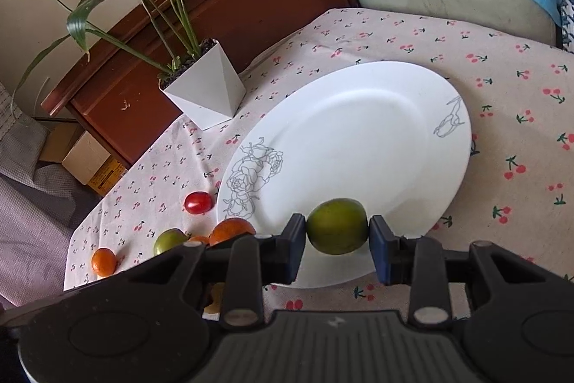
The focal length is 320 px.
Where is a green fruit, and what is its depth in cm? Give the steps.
Position in the image: (336, 226)
Edge pixels: (337, 198), (337, 255)
Span in pixels = 255 - 198 = 57 px
True span: about 2.6 cm
Depth = focal length * true span / span in pixels = 320 * 2.6 / 57 = 14.6 cm
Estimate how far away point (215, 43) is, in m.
0.362
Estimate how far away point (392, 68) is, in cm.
26.9
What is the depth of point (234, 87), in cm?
38.3
